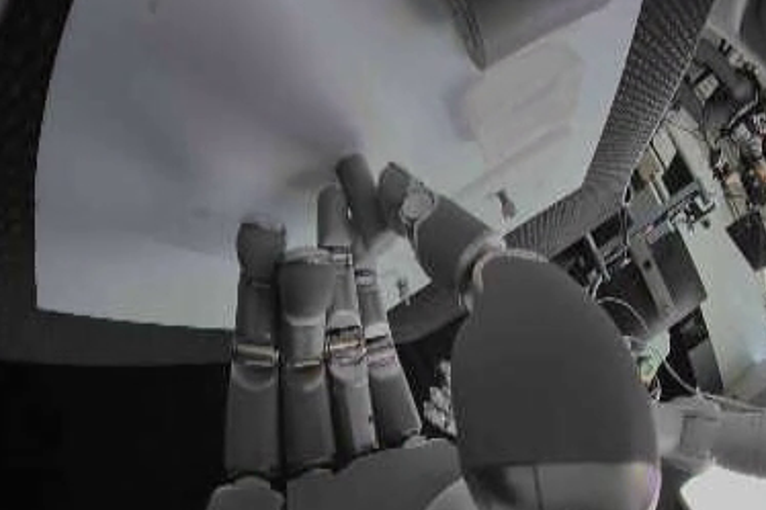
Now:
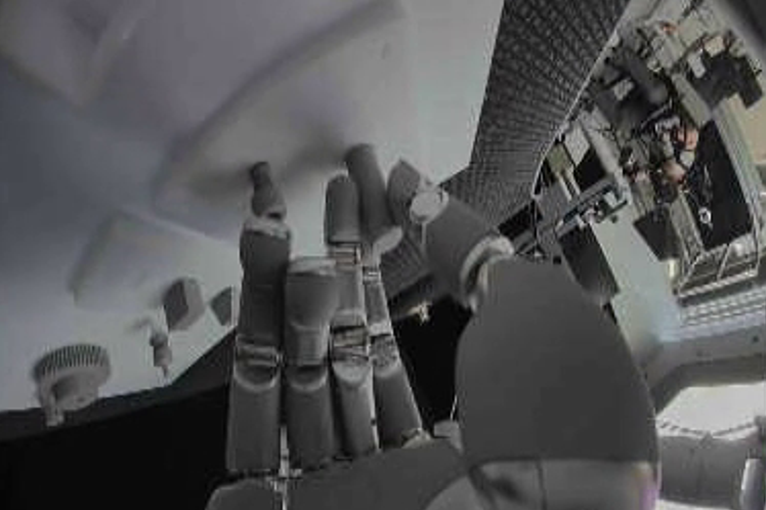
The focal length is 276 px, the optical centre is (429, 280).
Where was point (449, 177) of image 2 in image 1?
[568, 192]
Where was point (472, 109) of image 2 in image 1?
[587, 155]
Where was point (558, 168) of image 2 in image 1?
[646, 173]
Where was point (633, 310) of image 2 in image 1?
[724, 322]
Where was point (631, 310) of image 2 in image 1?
[721, 321]
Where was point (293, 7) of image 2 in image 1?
[534, 130]
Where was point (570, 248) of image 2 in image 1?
[659, 254]
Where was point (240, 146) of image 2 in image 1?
[498, 180]
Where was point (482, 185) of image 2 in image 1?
[587, 196]
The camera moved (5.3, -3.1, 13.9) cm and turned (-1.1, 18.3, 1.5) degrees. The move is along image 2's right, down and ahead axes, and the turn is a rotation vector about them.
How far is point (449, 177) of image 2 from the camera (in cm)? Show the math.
In image 1: (568, 192)
Lens distortion: too large to triangulate
Estimated depth ≈ 24.2 cm
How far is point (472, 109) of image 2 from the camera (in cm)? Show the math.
In image 1: (587, 155)
Lens distortion: too large to triangulate
Estimated depth ≈ 16.4 cm
